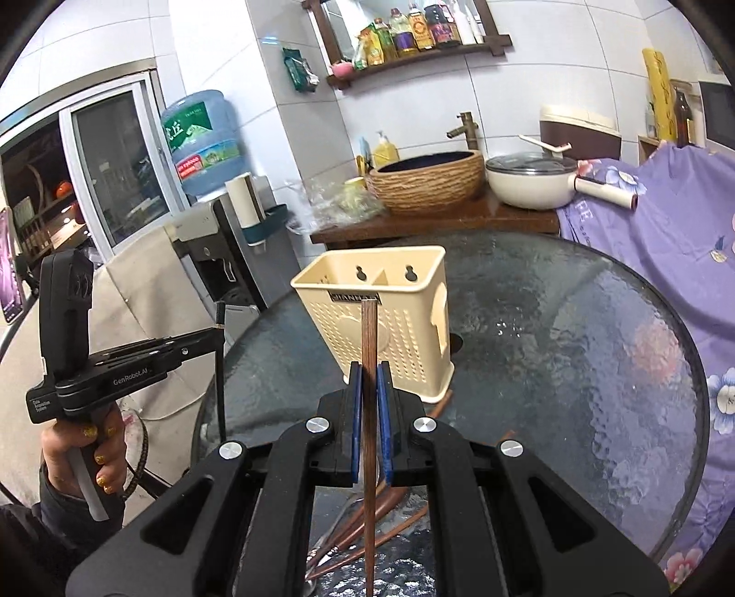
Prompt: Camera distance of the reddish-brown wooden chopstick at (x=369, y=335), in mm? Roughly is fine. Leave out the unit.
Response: 122

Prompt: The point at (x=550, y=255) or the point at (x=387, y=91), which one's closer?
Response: point at (x=550, y=255)

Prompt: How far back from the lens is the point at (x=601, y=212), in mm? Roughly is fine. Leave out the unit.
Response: 501

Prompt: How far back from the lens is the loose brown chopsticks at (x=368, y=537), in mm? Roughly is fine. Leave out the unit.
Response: 118

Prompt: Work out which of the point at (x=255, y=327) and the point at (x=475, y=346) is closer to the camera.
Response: point at (x=475, y=346)

